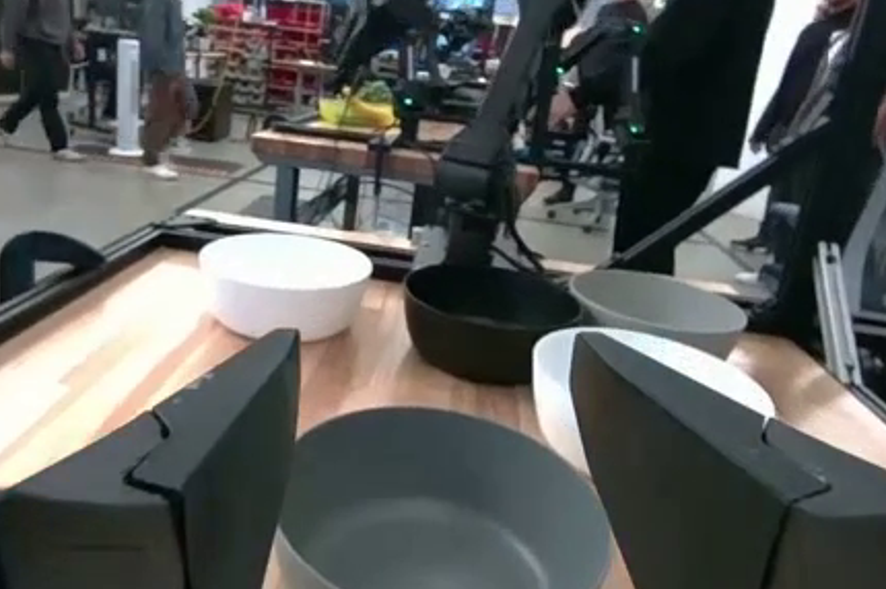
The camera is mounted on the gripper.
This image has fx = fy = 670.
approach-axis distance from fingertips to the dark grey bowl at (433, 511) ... 21.9 centimetres
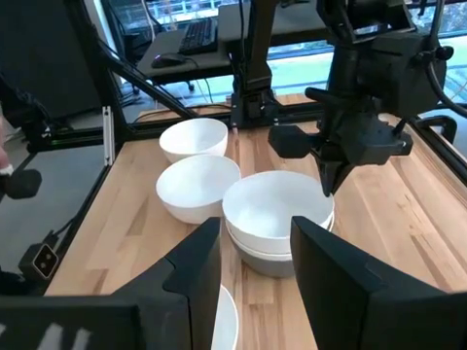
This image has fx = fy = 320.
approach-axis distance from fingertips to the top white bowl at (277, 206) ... 36.0 centimetres
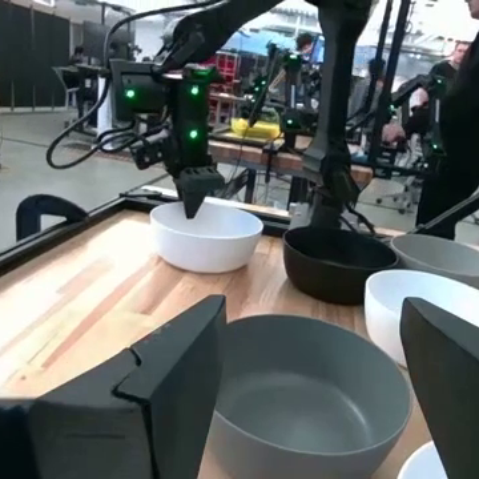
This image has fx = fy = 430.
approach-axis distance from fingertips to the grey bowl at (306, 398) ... 21.5 centimetres
